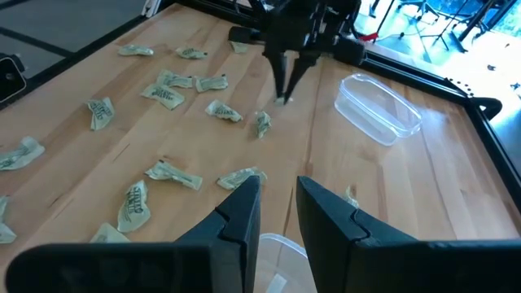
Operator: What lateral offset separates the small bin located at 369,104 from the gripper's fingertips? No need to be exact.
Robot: right: 7 inches
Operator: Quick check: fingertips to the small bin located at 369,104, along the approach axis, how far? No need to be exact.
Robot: roughly 14 inches
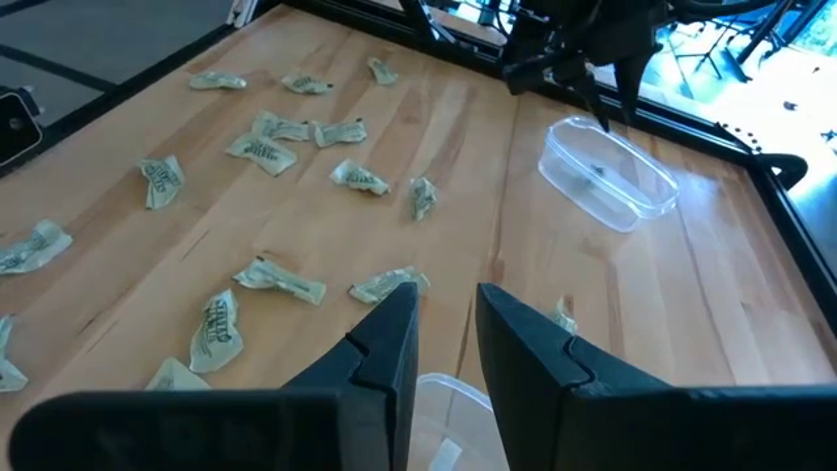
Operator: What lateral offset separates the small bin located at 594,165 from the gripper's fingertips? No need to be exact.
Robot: right: 7 inches
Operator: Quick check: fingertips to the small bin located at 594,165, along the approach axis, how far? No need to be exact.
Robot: roughly 14 inches
